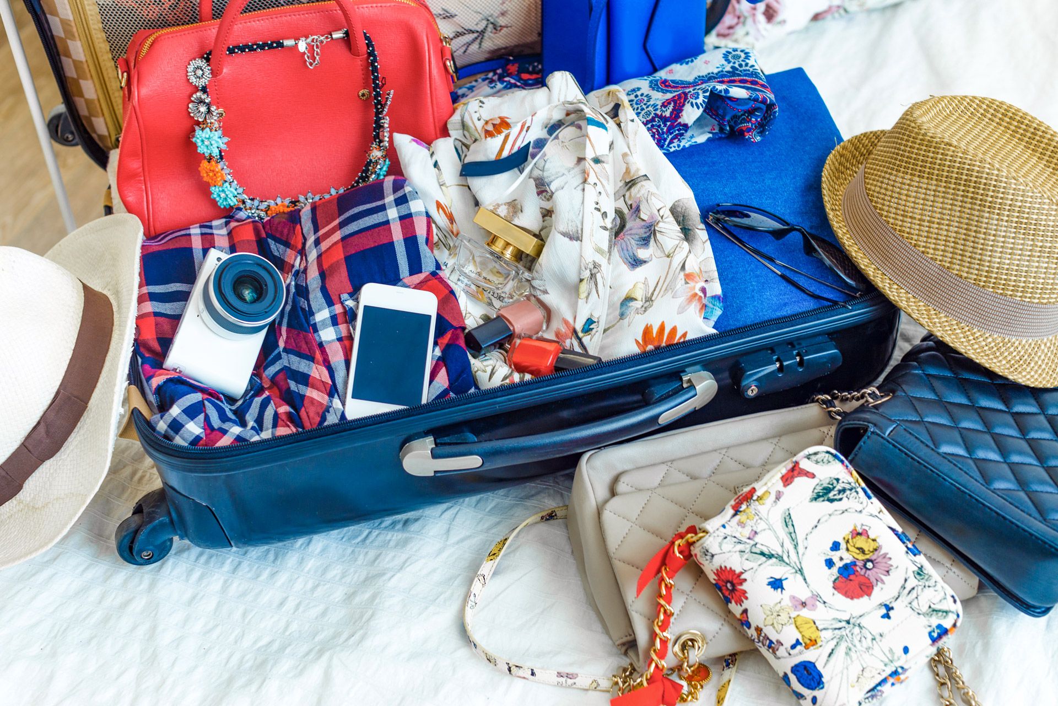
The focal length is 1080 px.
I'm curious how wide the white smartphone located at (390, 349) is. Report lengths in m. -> About 0.059 meters.
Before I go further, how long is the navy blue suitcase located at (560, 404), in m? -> 0.560 meters or so.
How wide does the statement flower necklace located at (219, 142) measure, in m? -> Somewhere near 0.160 meters.
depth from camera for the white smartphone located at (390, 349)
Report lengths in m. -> Around 0.803 meters.
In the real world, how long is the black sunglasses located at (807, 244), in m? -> Around 0.132 meters, longest side.
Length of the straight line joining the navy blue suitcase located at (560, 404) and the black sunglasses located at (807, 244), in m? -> My estimate is 0.235 meters.
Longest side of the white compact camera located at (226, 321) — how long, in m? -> Estimated 0.102 meters.
